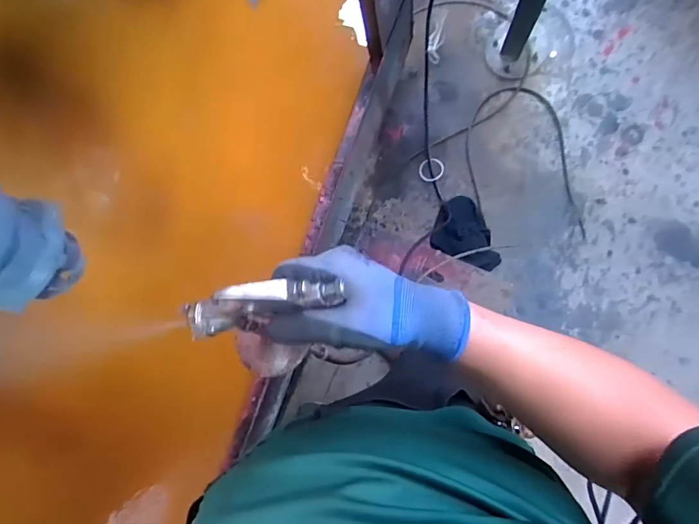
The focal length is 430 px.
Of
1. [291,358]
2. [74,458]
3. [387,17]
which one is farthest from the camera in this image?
[74,458]

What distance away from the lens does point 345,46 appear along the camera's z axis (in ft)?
3.61

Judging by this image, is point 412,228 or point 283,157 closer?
point 283,157

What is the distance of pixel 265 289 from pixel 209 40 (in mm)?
1073

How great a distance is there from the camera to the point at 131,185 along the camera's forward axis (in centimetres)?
119.0

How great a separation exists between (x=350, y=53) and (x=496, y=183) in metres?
0.69

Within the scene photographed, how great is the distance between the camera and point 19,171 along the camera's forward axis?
3.717ft

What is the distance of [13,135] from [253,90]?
0.64 metres

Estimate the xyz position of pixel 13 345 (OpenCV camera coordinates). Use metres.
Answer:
(-0.817, 0.202, 1.050)

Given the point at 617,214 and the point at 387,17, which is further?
the point at 617,214

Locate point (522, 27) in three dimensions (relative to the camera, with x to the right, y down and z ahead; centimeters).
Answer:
(49.7, -67.4, 124.2)

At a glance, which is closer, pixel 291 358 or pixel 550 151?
pixel 291 358

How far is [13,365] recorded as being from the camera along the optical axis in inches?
41.43

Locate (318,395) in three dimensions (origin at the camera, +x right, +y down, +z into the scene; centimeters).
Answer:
(-10.6, 45.6, 147.3)

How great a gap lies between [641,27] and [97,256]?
1809 mm

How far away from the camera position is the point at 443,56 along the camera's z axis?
154.7 centimetres

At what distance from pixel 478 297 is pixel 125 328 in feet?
3.42

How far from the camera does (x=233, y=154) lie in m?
1.22

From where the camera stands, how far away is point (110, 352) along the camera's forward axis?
3.762 ft

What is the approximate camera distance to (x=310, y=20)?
43.44 inches

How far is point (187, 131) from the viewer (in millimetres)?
1199

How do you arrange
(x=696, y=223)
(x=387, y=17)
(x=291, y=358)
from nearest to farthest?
(x=291, y=358), (x=387, y=17), (x=696, y=223)

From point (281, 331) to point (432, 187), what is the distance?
1.23 m
